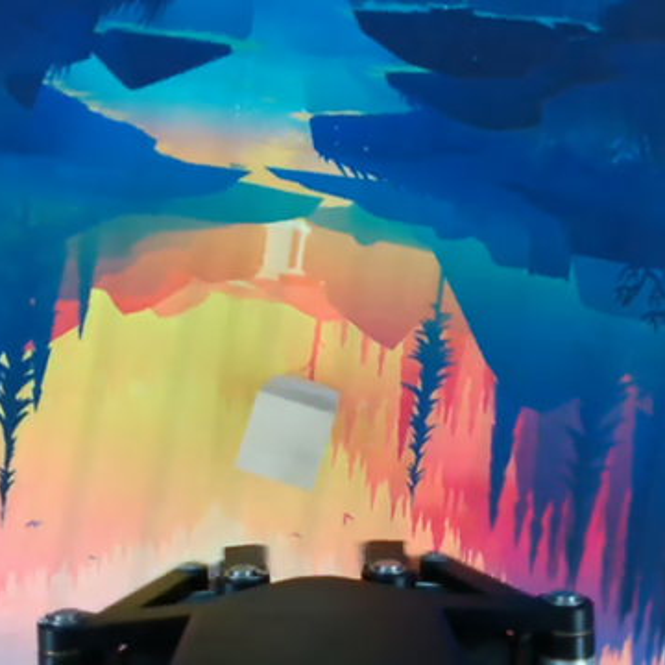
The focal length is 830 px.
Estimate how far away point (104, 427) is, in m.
0.429
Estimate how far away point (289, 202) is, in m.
0.415
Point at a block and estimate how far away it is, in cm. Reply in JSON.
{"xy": [296, 407], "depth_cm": 30.3}
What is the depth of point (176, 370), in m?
0.425
